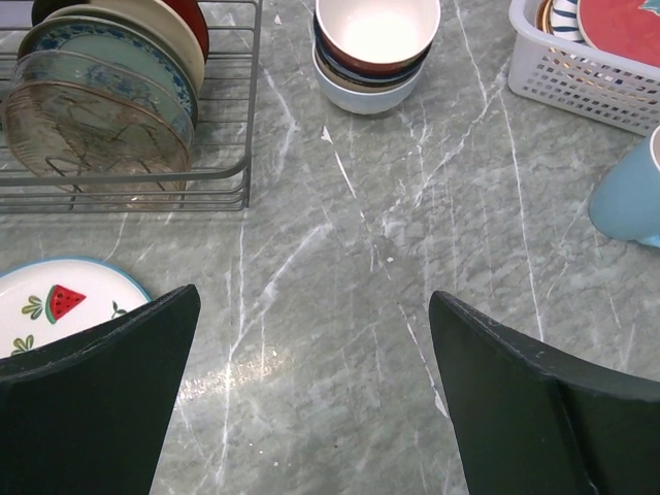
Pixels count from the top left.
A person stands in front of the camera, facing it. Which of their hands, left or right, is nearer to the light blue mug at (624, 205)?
Left
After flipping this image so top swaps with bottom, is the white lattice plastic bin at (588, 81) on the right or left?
Right
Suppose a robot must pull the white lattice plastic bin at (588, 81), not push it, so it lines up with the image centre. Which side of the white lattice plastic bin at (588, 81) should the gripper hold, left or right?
Left
